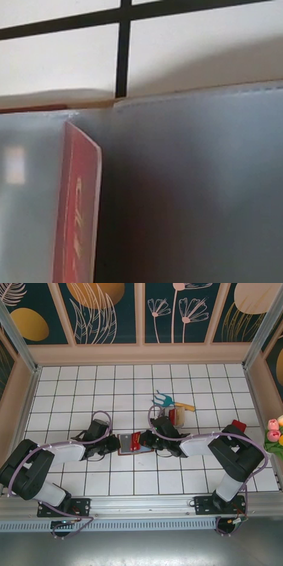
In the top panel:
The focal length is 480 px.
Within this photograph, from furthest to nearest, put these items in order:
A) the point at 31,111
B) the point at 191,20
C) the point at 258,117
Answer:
the point at 31,111
the point at 191,20
the point at 258,117

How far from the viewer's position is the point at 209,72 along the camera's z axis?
0.111 meters

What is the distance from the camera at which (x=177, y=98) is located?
105 mm

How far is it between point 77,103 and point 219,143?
0.052 metres

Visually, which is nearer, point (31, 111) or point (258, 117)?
point (258, 117)

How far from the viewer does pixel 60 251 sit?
12.2cm

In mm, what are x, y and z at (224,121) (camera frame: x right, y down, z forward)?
(16, -4, 97)

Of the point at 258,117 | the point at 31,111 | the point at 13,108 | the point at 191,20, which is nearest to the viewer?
the point at 258,117

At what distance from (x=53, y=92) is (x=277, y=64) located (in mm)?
69

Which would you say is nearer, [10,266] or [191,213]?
[191,213]

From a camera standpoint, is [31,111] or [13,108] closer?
[31,111]

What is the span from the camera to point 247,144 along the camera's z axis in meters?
0.094

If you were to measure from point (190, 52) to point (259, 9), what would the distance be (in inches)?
0.70

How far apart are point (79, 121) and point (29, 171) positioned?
0.024m

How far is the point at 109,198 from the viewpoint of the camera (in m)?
0.119

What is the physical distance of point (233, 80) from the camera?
108mm

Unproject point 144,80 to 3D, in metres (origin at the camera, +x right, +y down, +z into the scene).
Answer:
(0.000, -0.015, 0.123)

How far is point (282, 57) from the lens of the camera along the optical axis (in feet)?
0.331

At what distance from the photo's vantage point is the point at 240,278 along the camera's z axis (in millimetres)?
95

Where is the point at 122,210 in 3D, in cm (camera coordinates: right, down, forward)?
(-0.5, 1.7, 11.6)

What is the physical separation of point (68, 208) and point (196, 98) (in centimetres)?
4.1

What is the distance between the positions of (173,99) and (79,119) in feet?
0.102

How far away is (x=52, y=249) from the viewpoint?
0.130m
